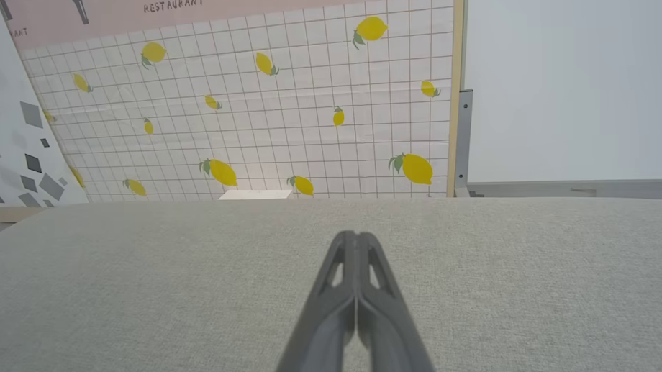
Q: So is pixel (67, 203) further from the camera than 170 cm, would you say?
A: no
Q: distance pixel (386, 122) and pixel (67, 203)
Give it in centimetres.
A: 117.6 cm
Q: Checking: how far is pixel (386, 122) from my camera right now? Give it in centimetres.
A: 92.9 cm
